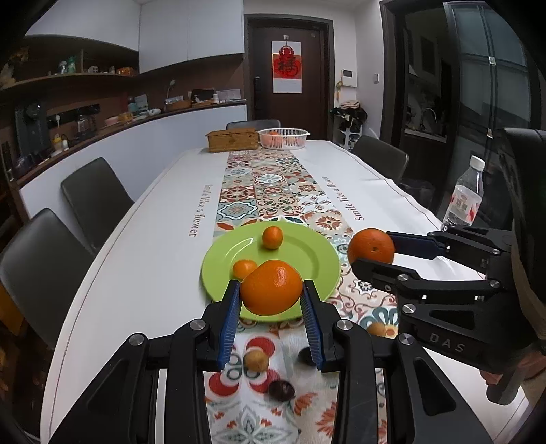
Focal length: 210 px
The range from the camera to the spot at (x=309, y=81) is 1.9 m.
Of the plate at pixel (x=307, y=253) and the spot at (x=142, y=111), the lower depth value goes to the plate at pixel (x=307, y=253).
The actual distance between the spot at (x=366, y=91) and the plate at pixel (x=307, y=253) is close to 2.2 m.
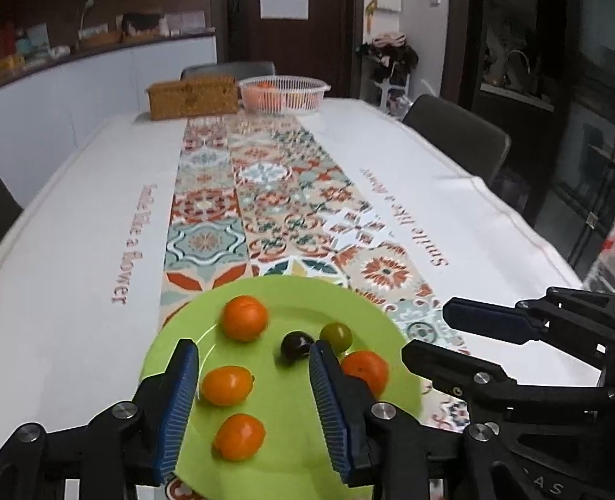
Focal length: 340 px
The range from the camera to the white basket at pixel (x=283, y=92) is 0.8 m.
Of the dark plum at pixel (x=294, y=347) and the green plate at pixel (x=290, y=487), the lower depth value goes to the green plate.
The actual distance between the dark plum at pixel (x=294, y=347) and the wicker box at pixel (x=193, y=97) is close to 0.8 m.
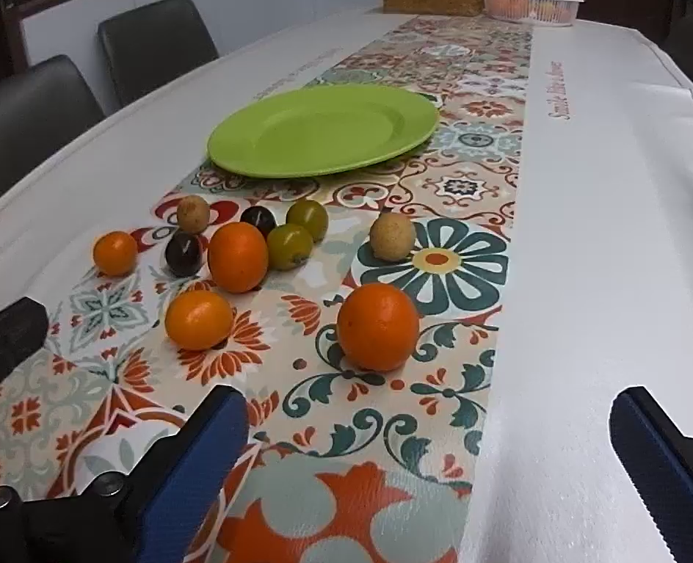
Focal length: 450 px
The range from the camera to the empty green plate at pixel (x=324, y=129) is 0.4 m.
Of the spot at (x=210, y=442) and the spot at (x=359, y=345), the lower depth value goes to the spot at (x=210, y=442).
The actual distance between the larger orange at pixel (x=377, y=327) and the empty green plate at pixel (x=324, y=129) is close to 0.3 m.
